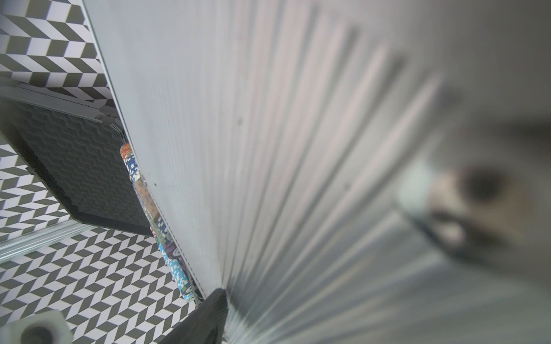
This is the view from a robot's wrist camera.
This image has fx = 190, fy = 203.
**Question:** Measure the straight-line distance from pixel <67, 148> to pixel <62, 172>. Answer in cm.
**Answer:** 9.1

**Question:** Please tell me the depth of pixel <67, 148> as seen from the camera. Answer in cm.
**Answer:** 36.7

**Question:** What depth would a depth sensor at the camera report for pixel <166, 305> (cm)?
**Answer:** 57.4

